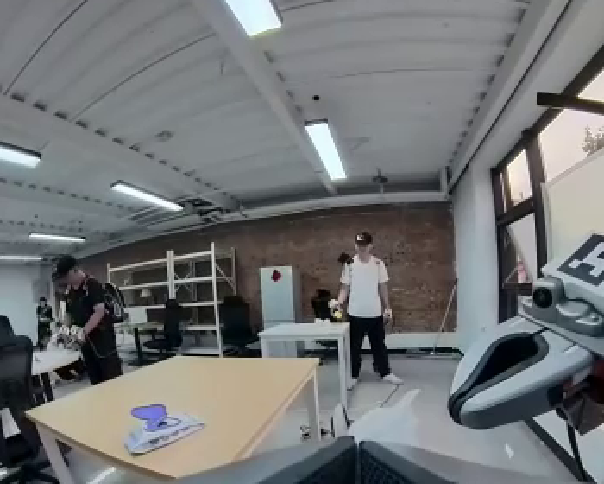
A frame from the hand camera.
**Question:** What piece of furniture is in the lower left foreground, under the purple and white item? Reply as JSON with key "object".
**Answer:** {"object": "table"}

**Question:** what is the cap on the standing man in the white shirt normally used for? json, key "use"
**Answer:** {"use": "worn on the head, to shade the eyes from the sun"}

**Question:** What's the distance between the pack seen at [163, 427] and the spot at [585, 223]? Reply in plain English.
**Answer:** I get 2.75m.

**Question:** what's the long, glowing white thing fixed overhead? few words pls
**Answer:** ceiling light

